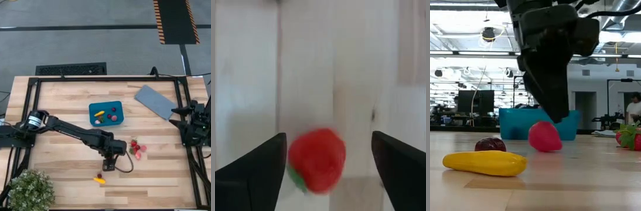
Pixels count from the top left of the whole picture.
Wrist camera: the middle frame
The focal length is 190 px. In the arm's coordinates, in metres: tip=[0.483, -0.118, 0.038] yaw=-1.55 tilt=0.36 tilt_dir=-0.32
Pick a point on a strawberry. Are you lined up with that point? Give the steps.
Strawberry: at (317, 159)
Going straight down, the gripper lands at: (319, 132)
Offset right in the image ≈ -0.002 m
Offset up in the image ≈ -0.017 m
Image right, in the arm's axes = (cos(yaw), sin(yaw)) = (cos(-1.55), sin(-1.55)) = (0.021, -1.000)
Image up, in the arm's axes = (-sin(yaw), cos(yaw)) = (1.000, 0.021)
Move = offset right · image right + offset up · image up = -0.002 · (0.021, -1.000) + (-0.017) · (1.000, 0.021) = (-0.017, 0.002) m
Target = tip + move = (0.483, -0.118) + (-0.017, 0.002) = (0.466, -0.116) m
Distance to move = √((-0.017)² + 0.002²) = 0.017 m
Lined up (within 0.02 m)? 0.017 < 0.02, so yes
